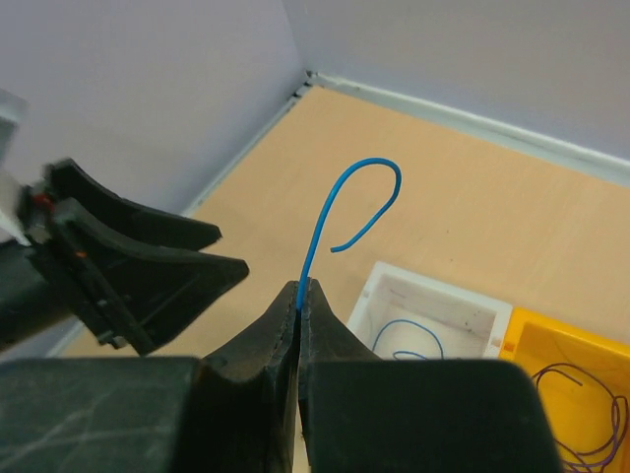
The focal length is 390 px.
the depth at the point at (450, 250)? Measure in centimeters. Answer in a sentence.

From where the picture was taken, the point at (450, 250) is about 43.1 cm away.

From this vantage point, how far off is the point at (611, 117)? Measure in centimeters. Answer in a sentence.

From the lens, the point at (611, 117) is about 41.0 cm away.

From the camera, how far is the point at (251, 121)? Measure in centimeters. Answer in a sentence.

From where the picture was taken, the point at (251, 121) is about 63.4 cm away.

Tell me the depth offset from the point at (31, 102) to the point at (344, 188). Measure in centimeters. Answer in a sentence.

The extra depth of the point at (344, 188) over the point at (31, 102) is 12.3 cm.

Estimate how far from the lens the point at (385, 232) is. Measure in centimeters. Answer in a sentence.

The range from the camera to the point at (385, 232) is 46.3 cm.

In three-dimensional space, how far apart are the point at (561, 76) and the point at (251, 121)? Measure in centimeters. Answer in a sentence.

Measured point to point, the point at (561, 76) and the point at (251, 121) are 43.1 cm apart.

Estimate the camera's range to the point at (561, 76). Measure in centimeters. Answer in a sentence.

The estimated depth of the point at (561, 76) from the camera is 40.9 cm.

